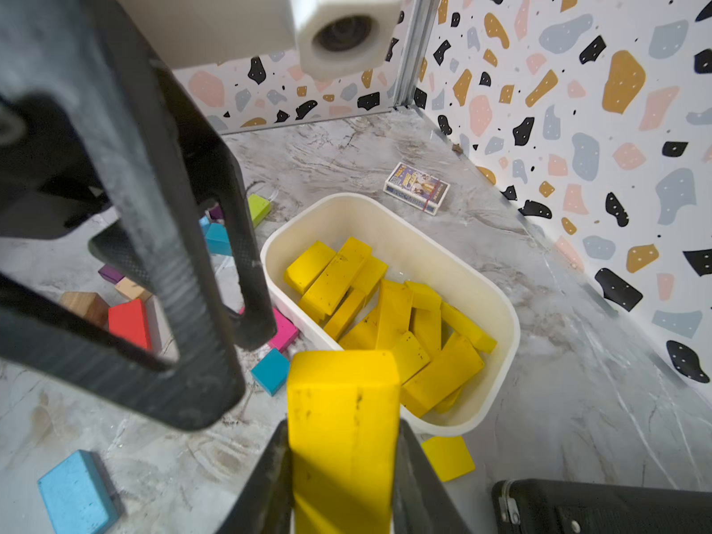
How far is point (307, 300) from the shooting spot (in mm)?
305

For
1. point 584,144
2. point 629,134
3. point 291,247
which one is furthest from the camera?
point 584,144

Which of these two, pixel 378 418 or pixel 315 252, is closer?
pixel 378 418

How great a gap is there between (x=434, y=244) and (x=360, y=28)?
0.258 m

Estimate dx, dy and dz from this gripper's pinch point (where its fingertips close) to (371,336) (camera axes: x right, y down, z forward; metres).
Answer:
(0.018, 0.014, 0.204)

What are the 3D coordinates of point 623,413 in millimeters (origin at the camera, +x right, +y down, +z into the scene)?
(278, 143, 326)

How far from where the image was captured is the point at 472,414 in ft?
0.778

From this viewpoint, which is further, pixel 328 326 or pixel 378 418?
pixel 328 326

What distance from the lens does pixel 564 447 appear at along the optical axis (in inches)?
11.69

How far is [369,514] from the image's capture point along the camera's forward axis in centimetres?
8.7

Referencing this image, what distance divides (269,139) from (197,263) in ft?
1.629

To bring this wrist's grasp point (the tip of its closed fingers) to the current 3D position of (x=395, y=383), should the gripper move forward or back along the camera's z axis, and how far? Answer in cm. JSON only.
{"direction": "back", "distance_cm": 1.8}

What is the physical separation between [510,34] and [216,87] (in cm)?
47.4

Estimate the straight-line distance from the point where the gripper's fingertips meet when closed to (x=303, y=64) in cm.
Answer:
11.6

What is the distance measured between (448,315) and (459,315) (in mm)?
11

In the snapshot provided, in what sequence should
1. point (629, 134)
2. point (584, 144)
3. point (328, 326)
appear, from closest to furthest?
1. point (328, 326)
2. point (629, 134)
3. point (584, 144)

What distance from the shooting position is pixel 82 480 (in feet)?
0.704

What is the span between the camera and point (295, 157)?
0.480 metres

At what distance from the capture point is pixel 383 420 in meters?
0.079

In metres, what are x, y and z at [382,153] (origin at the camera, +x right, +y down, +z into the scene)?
(0.045, -0.183, 0.518)

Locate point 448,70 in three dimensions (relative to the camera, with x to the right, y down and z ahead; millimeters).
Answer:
(171, -342, 565)

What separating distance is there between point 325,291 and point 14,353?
25.4 cm

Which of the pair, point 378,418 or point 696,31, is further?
point 696,31

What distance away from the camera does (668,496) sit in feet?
0.762

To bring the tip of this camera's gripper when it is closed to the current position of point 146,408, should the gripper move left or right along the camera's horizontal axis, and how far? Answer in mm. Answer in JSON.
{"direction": "left", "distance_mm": 41}

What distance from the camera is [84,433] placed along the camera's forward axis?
0.242 m

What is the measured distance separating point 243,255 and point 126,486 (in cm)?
23.9
